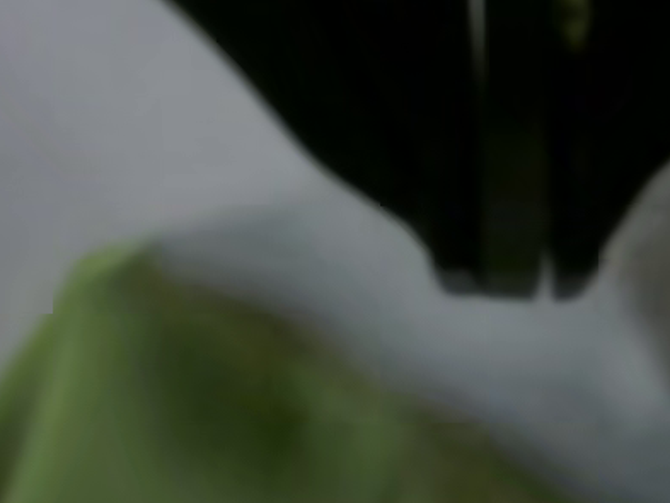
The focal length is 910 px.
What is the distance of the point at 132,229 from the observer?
15.2cm

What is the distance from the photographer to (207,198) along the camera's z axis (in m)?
0.152

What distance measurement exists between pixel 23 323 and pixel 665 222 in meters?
0.107

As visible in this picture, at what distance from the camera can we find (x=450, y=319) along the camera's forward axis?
15.6cm

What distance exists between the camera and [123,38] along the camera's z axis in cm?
14.8

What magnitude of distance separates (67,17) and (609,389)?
0.358 ft

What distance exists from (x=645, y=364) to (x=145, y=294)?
0.086 m

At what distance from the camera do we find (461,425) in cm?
15.8

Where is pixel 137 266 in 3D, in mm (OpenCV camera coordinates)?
(-31, 2, 153)

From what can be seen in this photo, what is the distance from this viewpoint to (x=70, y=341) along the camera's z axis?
0.153 metres

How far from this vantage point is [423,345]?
15.7cm

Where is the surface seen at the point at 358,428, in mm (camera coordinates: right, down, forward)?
(4, 30, 157)

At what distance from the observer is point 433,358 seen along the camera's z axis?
0.157 meters

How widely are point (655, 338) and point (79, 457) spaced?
97 millimetres

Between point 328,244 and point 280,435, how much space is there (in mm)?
32

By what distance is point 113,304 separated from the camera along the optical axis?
0.498 feet

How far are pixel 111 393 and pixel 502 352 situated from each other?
0.063 metres

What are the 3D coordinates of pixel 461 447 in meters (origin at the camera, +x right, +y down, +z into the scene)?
(0.022, 0.034, 0.158)
